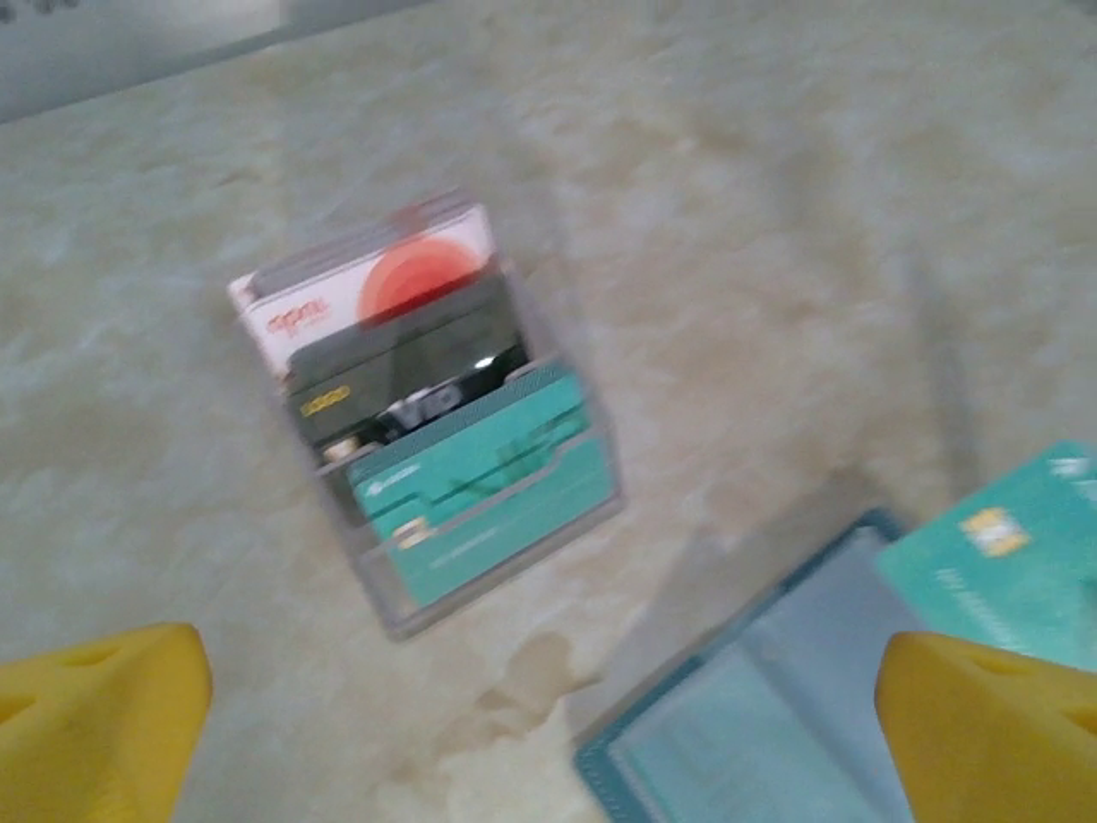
If a robot that mixes up left and right were told to grab the one on the left in this view, which of the teal-green credit card located at (1000, 573) or the smooth teal plastic card located at (497, 475) would it grab?
the teal-green credit card
If a person has spotted the teal-green credit card located at (1000, 573), is looking rightward in the picture the right advice for finding the smooth teal plastic card located at (497, 475)?
no
If a background remover erased everything farther away than the nearer of the teal-green credit card located at (1000, 573) and the smooth teal plastic card located at (497, 475), would the teal-green credit card located at (1000, 573) be erased?
no
If you set aside whichever of the teal-green credit card located at (1000, 573) and the smooth teal plastic card located at (497, 475) is farther from the camera, is the smooth teal plastic card located at (497, 475) what remains?
no
